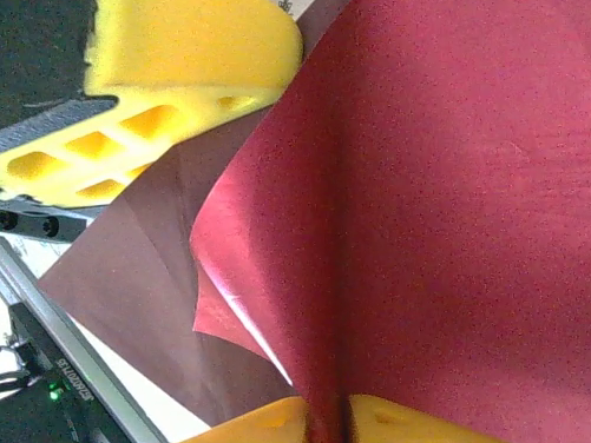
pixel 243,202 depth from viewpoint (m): 0.089
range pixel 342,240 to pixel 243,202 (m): 0.025
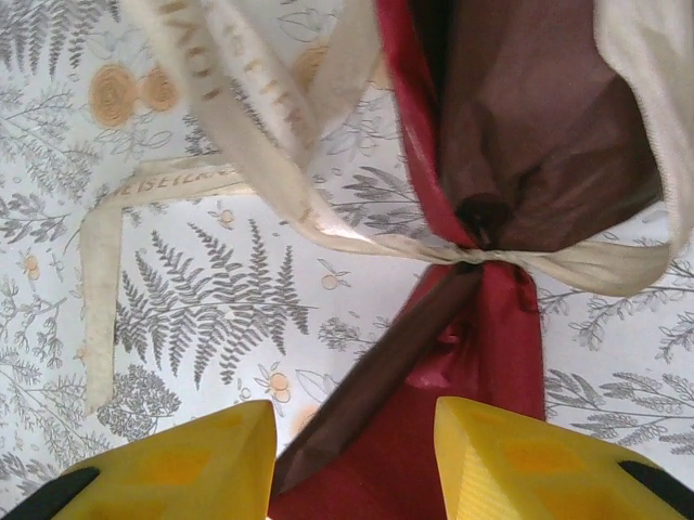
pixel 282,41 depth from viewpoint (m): 0.226
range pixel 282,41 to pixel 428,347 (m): 0.178
